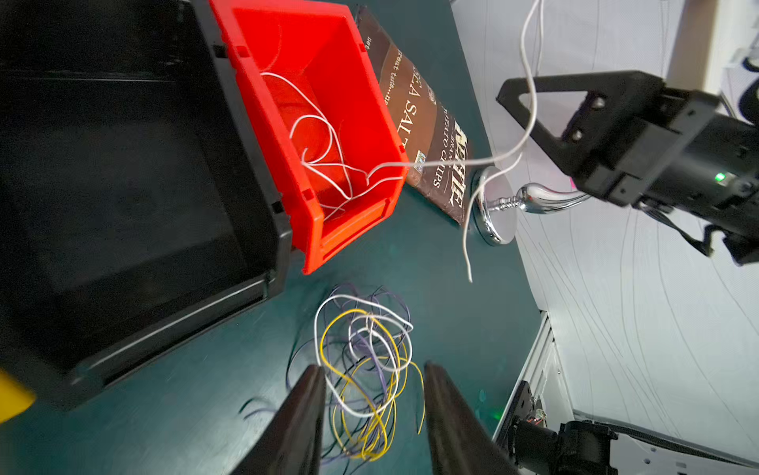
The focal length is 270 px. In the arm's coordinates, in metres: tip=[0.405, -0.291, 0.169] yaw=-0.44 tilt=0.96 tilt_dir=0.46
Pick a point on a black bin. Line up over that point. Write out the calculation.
Black bin: pixel (146, 231)
Going straight down, the gripper lands at: (242, 334)
Error right in the picture ~ -0.068 m
Error up in the picture ~ 0.066 m
Picture right, in the arm's axes = (cos(yaw), sin(yaw)) = (cos(-0.44), sin(-0.44)) = (0.905, -0.426)
Picture up, in the arm's axes = (-sin(yaw), cos(yaw)) = (0.426, 0.905)
Move = error right * picture right + error up * picture up = -0.068 * (0.905, -0.426) + 0.066 * (0.426, 0.905) = (-0.033, 0.089) m
Goal = tip + move = (0.405, -0.291) + (-0.033, 0.089) = (0.372, -0.202) m
Length of the move = sqrt((-0.033)**2 + 0.089**2) = 0.095 m
Lined up before the move (within 0.02 m)? 0.095 >= 0.02, so no
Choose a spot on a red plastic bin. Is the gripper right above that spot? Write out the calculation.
Red plastic bin: pixel (293, 38)
Going straight down, the gripper lands at: (242, 334)
Error right in the picture ~ 0.001 m
Error up in the picture ~ 0.219 m
Picture right, in the arm's axes = (cos(yaw), sin(yaw)) = (cos(-0.44), sin(-0.44)) = (0.905, -0.426)
Picture up, in the arm's axes = (-sin(yaw), cos(yaw)) = (0.426, 0.905)
Move = error right * picture right + error up * picture up = 0.001 * (0.905, -0.426) + 0.219 * (0.426, 0.905) = (0.094, 0.198) m
Goal = tip + move = (0.405, -0.291) + (0.094, 0.198) = (0.499, -0.093) m
Length of the move = sqrt(0.094**2 + 0.198**2) = 0.219 m
Lined up (within 0.02 m)? 0.219 >= 0.02, so no
